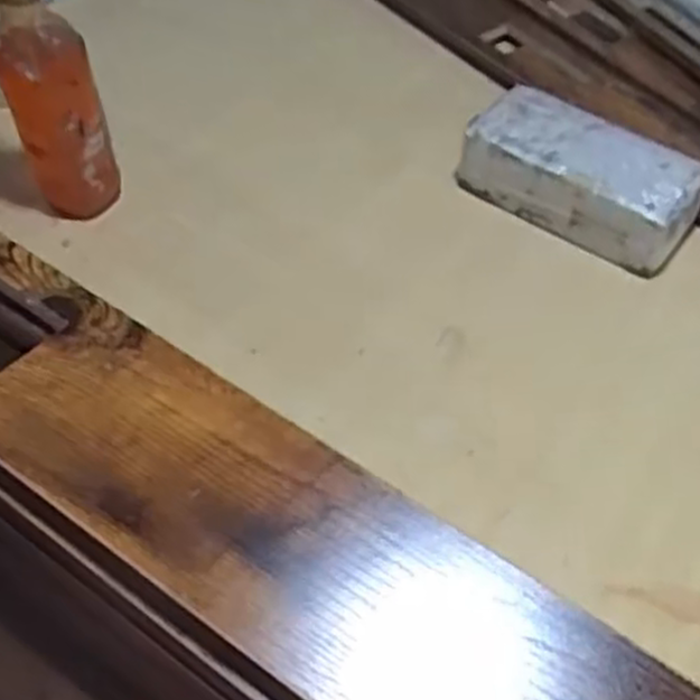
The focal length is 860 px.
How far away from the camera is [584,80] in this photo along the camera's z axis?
0.91 m

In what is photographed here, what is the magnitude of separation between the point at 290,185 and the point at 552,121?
0.25m

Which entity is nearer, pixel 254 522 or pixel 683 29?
pixel 254 522

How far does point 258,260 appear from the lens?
0.79 meters

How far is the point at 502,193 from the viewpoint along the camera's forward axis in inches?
30.86

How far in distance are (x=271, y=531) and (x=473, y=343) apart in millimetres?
402

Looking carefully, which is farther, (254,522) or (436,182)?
(436,182)

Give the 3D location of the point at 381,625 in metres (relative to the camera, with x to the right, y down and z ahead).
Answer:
(0.011, 0.097, 0.293)

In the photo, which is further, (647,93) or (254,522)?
(647,93)

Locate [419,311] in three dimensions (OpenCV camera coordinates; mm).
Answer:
(61, -30, 730)

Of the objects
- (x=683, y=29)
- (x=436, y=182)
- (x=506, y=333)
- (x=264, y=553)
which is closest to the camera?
(x=264, y=553)

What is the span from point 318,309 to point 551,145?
250 mm

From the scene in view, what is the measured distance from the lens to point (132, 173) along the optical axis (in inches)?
33.03

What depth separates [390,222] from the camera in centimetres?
83.3

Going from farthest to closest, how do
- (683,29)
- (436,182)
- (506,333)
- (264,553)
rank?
(683,29)
(436,182)
(506,333)
(264,553)

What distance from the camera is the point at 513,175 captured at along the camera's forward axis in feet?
2.50

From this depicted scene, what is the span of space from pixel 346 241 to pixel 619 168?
252mm

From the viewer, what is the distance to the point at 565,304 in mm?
721

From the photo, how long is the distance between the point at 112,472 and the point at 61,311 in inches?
3.68

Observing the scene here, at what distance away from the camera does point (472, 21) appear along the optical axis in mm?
980

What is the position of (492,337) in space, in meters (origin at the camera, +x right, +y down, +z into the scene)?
(0.117, -0.008, 0.694)

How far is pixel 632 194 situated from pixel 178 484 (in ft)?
1.71

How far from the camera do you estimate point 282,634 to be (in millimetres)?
289
